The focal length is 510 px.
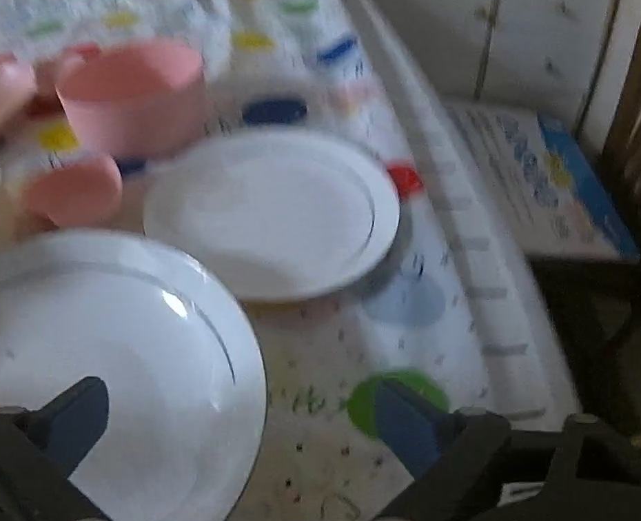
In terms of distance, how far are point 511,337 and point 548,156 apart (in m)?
0.74

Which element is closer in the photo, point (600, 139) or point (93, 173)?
point (93, 173)

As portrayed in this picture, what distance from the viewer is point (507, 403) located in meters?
0.24

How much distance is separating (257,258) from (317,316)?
0.05 meters

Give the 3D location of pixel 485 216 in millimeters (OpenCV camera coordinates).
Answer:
(111, -29, 330)

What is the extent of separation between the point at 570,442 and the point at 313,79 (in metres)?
0.41

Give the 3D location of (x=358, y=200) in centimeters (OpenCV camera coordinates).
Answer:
(2.5, -3.8, 32.7)

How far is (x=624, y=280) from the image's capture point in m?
0.74

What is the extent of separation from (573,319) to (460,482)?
1126 millimetres

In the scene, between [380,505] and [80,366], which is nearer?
[380,505]

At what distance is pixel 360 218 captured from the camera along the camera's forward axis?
31.7 cm

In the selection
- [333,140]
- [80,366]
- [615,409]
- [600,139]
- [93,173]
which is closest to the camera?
[80,366]

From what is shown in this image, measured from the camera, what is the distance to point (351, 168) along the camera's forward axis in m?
0.35

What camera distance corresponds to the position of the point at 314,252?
0.983 ft

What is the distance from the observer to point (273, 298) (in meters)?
0.27

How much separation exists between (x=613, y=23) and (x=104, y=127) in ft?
3.51

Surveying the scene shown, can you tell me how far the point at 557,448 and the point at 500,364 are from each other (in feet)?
0.61

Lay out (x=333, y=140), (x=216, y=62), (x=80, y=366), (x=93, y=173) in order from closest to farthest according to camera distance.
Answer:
1. (x=80, y=366)
2. (x=93, y=173)
3. (x=333, y=140)
4. (x=216, y=62)

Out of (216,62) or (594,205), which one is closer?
(216,62)

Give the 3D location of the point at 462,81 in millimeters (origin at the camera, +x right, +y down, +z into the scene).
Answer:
(297, -359, 977)

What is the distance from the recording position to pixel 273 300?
0.911ft

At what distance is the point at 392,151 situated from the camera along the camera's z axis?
35.9 cm

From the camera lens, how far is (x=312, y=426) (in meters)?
0.23
